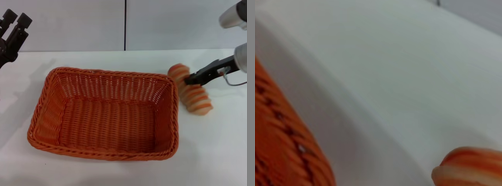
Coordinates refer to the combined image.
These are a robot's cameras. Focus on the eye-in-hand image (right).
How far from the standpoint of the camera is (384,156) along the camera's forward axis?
25.8cm

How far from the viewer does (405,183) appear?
0.24 meters

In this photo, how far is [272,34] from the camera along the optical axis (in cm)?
35.5

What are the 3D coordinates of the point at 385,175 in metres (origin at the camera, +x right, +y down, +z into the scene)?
(0.005, 0.057, 0.251)

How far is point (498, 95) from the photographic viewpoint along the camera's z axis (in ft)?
0.85

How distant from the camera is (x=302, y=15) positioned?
0.36 meters

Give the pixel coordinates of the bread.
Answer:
(487, 185)

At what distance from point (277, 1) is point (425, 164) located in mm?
242

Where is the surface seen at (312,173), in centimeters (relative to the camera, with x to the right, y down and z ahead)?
(-2.9, 3.6, 16.5)

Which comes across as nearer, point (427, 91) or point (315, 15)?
point (427, 91)

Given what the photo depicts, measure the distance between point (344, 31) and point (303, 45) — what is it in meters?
0.04

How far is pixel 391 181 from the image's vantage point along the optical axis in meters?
0.25

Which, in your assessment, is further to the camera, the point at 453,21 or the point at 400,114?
the point at 453,21

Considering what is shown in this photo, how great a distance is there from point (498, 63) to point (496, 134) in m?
0.06

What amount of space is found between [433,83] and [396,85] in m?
0.03

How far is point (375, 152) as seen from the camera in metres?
0.26

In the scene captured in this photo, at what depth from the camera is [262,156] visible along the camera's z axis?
25.8 centimetres
